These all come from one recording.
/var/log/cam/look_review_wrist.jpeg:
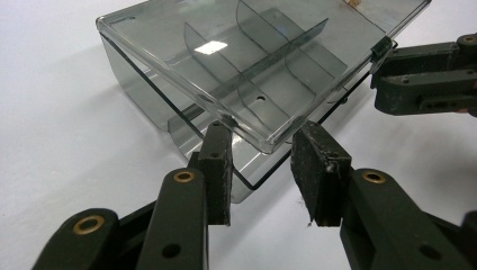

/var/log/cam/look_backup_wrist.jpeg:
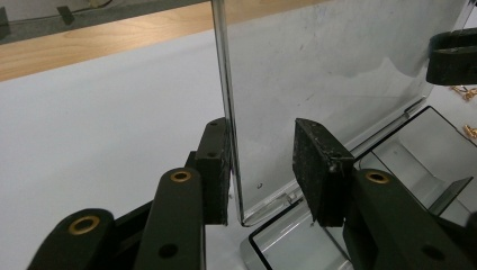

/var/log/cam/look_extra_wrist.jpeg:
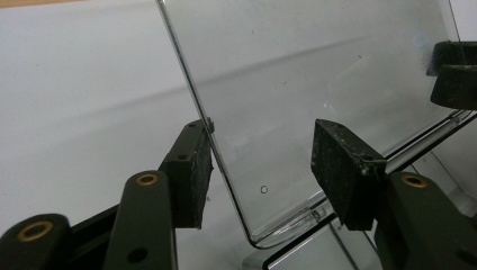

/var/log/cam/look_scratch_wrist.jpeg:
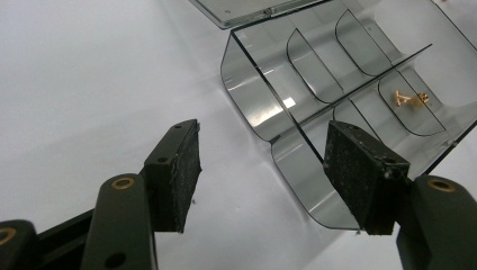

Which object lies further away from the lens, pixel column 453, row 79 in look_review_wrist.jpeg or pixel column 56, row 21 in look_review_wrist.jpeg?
pixel column 56, row 21 in look_review_wrist.jpeg

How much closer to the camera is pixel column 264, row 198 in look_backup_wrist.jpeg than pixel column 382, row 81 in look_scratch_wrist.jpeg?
9.8 cm

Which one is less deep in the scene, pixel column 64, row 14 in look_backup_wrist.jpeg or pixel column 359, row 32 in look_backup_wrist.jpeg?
pixel column 359, row 32 in look_backup_wrist.jpeg

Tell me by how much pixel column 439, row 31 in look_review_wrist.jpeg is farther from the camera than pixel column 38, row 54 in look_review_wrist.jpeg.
13.9 cm

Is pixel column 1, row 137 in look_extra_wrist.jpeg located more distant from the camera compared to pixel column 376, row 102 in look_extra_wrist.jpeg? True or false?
false

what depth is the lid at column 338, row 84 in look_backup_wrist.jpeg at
11.1 cm

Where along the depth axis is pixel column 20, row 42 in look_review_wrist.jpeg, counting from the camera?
17.1 cm

